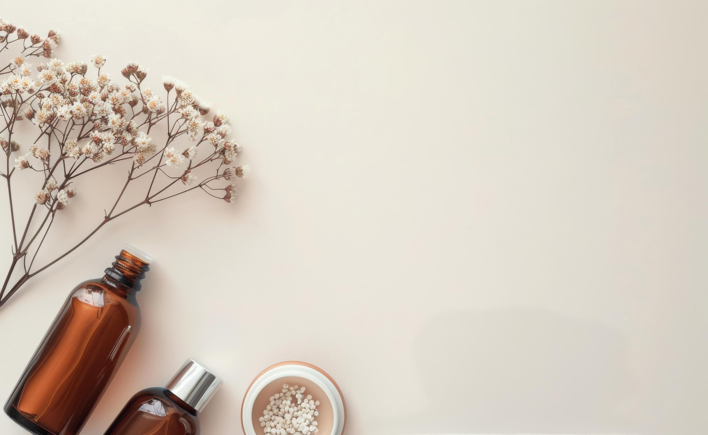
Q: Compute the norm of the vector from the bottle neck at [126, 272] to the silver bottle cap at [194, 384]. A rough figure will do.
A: ~0.06 m.
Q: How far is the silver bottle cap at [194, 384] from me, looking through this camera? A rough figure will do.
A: ~0.24 m.
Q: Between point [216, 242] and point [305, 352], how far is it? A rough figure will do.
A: ~0.07 m.
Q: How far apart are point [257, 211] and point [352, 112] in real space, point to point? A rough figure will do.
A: ~0.07 m.
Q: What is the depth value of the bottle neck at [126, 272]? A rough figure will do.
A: ~0.23 m.
